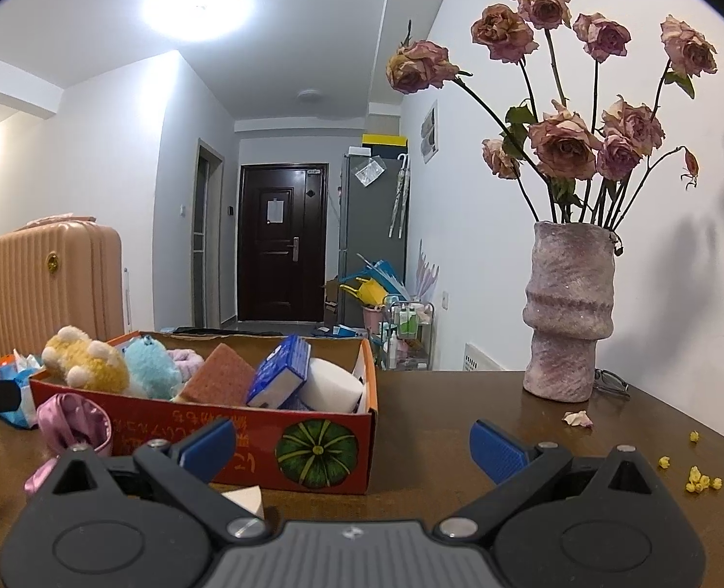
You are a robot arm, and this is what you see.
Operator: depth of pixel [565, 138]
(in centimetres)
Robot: 27.2 centimetres
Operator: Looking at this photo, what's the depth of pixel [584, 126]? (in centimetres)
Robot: 26.9 centimetres
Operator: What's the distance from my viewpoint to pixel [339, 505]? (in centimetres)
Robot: 22.7 centimetres
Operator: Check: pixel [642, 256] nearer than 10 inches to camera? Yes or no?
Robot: No
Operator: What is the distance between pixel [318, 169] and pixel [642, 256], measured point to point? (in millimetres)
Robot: 4446 millimetres
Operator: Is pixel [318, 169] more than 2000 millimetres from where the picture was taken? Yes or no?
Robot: Yes
